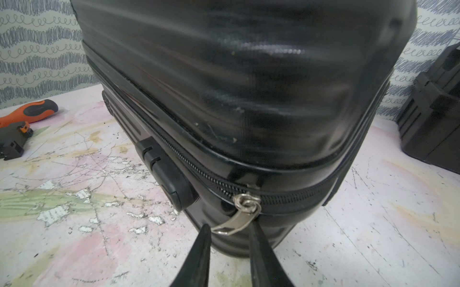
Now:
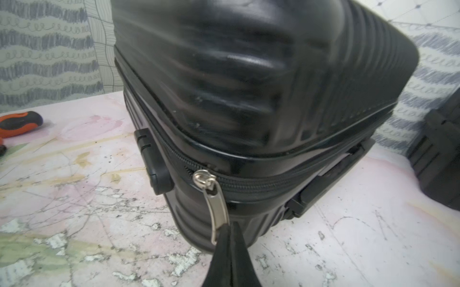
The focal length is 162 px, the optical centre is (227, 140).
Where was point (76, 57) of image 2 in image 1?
[78, 48]
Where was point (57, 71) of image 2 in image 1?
[64, 63]
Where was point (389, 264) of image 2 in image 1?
[354, 205]
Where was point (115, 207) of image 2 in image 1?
[124, 171]
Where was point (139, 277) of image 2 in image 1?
[146, 215]
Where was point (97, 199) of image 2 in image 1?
[110, 165]
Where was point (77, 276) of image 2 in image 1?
[101, 215]
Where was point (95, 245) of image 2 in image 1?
[112, 196]
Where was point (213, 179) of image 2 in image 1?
moved
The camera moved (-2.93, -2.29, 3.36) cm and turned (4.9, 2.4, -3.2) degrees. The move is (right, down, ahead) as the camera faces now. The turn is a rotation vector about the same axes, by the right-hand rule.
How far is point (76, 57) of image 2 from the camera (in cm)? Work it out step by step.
In image 1: (78, 48)
Lens distortion: small, but non-square pixels can throw off triangulation
Depth ~ 42.1 cm
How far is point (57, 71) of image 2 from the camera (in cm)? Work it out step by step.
In image 1: (64, 63)
Lens distortion: small
With the camera's turn undone = (64, 63) rotated by (-4.9, -2.4, 3.2) degrees = (61, 67)
Shift in x = 61 - 57 = 4 px, too small to triangulate
Depth ~ 40.3 cm
